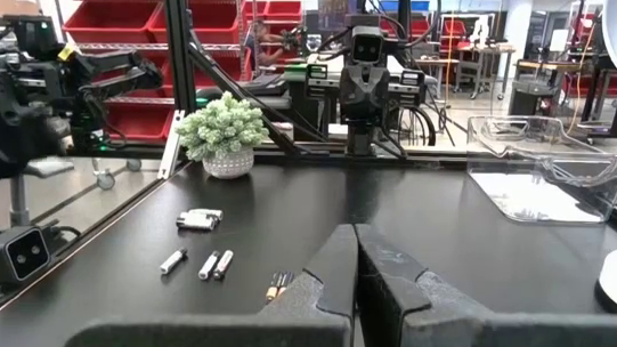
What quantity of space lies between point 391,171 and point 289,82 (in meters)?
0.570

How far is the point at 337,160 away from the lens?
76.9 cm

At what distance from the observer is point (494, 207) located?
0.560 meters

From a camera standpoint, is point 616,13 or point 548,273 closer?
point 616,13

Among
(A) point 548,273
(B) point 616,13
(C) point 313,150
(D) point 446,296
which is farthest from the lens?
(C) point 313,150

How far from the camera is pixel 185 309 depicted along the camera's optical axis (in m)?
0.348

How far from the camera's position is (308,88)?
608 mm

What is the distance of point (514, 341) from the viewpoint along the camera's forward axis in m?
0.033

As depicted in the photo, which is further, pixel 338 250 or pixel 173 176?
pixel 173 176

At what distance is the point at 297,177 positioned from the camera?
2.250ft

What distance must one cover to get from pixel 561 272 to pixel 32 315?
537 mm

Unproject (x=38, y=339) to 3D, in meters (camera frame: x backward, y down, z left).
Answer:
(-0.308, 0.139, 0.227)

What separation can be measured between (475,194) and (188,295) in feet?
1.550

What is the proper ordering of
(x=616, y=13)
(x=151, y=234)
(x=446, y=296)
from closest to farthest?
(x=446, y=296)
(x=616, y=13)
(x=151, y=234)

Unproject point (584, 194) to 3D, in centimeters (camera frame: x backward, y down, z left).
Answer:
(-52.1, 3.0, -39.8)

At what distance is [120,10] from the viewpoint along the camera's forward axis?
2856mm

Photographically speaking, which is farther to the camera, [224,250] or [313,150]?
[313,150]

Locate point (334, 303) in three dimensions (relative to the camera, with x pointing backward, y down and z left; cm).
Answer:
(-6.1, 2.2, -0.4)

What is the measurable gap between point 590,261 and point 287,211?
1.249ft

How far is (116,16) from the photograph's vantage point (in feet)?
9.354

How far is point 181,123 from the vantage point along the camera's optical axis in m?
0.621

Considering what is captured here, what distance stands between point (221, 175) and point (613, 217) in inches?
24.52

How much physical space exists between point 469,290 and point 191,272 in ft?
0.975
